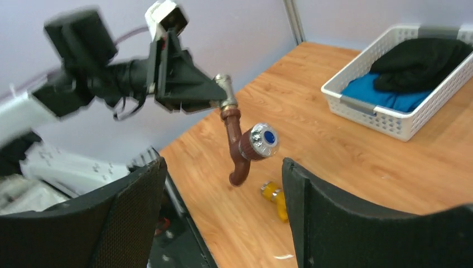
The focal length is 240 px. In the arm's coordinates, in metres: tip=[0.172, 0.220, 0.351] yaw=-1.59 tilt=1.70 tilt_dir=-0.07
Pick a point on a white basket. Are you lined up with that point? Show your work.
White basket: at (363, 107)
Going straight down, the gripper lands: below the picture
Gap right in the picture: about 0.191 m
Gap up in the picture: about 0.302 m
Picture right, in the arm's axes = (cos(yaw), sin(yaw)) = (cos(-1.59), sin(-1.59)) = (-0.019, -1.000)
Picture up, in the arm's axes = (-sin(yaw), cos(yaw)) = (1.000, -0.019)
Move = gap right * picture right + gap up * picture up = 0.191 * (-0.019, -1.000) + 0.302 * (1.000, -0.019) = (0.298, -0.197) m
Target = tip + move = (0.172, 0.220) + (0.298, -0.197) = (0.470, 0.023) m
Distance to move = sqrt(0.298^2 + (-0.197)^2) = 0.357 m
Lined up (within 0.02 m)? 0.357 >= 0.02, so no
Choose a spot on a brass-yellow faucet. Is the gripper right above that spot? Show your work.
Brass-yellow faucet: at (275, 197)
Going straight down, the gripper lands: below the picture
Gap right in the picture: about -0.027 m
Gap up in the picture: about 0.181 m
Picture right, in the arm's axes = (cos(yaw), sin(yaw)) = (cos(-1.59), sin(-1.59)) = (-0.019, -1.000)
Picture up, in the arm's axes = (-sin(yaw), cos(yaw)) = (1.000, -0.019)
Move = gap right * picture right + gap up * picture up = -0.027 * (-0.019, -1.000) + 0.181 * (1.000, -0.019) = (0.182, 0.024) m
Target = tip + move = (0.172, 0.220) + (0.182, 0.024) = (0.354, 0.244) m
Distance to move = sqrt(0.182^2 + 0.024^2) = 0.184 m
Lined up (within 0.02 m)? 0.184 >= 0.02, so no
